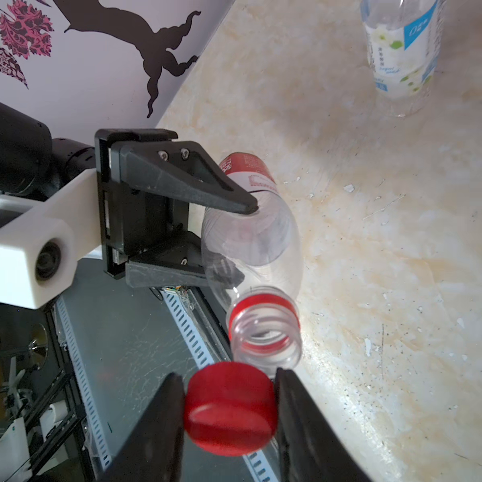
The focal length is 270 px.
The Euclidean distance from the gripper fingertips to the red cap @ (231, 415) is 1.4 cm.
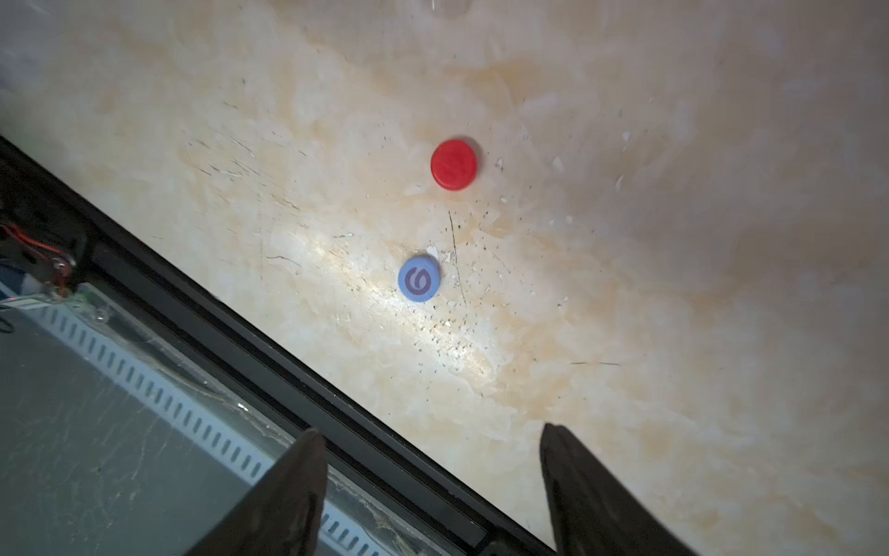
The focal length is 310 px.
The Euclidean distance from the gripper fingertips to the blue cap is 14.0 cm.
